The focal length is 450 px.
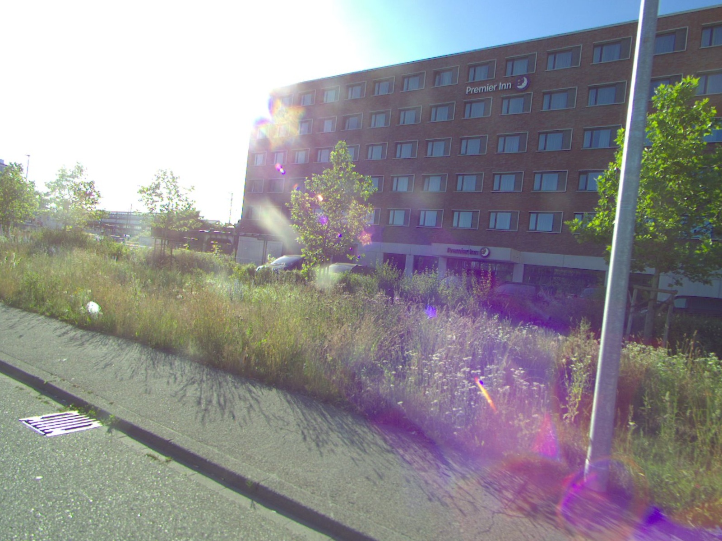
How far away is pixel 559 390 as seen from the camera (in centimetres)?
635

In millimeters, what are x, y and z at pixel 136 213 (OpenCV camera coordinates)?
(-10729, -2609, 21894)

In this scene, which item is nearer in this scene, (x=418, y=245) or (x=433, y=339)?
(x=433, y=339)

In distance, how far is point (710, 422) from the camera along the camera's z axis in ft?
16.7

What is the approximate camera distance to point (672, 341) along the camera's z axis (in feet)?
34.9

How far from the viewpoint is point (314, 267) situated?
17.8 meters

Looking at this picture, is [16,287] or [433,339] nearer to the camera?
[433,339]

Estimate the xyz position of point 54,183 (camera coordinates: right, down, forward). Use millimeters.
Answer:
(-18046, -4928, 27158)

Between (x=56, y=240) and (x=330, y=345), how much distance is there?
25.2m

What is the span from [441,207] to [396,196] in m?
4.84

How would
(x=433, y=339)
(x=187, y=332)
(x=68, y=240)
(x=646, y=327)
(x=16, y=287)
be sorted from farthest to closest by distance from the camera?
(x=68, y=240), (x=646, y=327), (x=16, y=287), (x=187, y=332), (x=433, y=339)

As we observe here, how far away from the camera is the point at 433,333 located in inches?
229

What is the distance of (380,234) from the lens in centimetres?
4191

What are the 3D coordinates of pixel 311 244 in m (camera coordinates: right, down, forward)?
(-1.75, -0.89, 15.92)

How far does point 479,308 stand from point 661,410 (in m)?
7.05

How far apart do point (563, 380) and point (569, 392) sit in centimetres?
23

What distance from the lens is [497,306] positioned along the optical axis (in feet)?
41.5

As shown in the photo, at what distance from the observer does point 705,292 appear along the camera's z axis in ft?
90.4

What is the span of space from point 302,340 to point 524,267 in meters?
31.4

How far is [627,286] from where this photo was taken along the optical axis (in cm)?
351

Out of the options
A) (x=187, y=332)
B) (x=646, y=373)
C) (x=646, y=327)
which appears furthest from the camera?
(x=646, y=327)

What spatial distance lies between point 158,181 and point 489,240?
24611 mm

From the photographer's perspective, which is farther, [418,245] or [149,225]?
[418,245]
